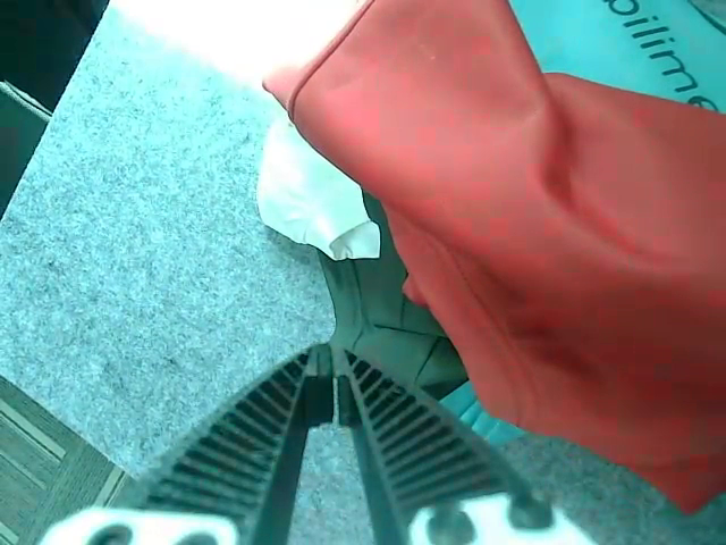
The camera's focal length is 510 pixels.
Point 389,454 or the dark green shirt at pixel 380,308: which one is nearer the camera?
Point 389,454
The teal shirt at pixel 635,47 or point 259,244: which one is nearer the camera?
The teal shirt at pixel 635,47
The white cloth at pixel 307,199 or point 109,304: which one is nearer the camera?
The white cloth at pixel 307,199
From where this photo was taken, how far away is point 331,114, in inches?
7.3 in
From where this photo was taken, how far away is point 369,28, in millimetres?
186 mm
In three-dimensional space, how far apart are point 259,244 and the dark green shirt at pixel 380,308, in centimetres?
8.2 cm
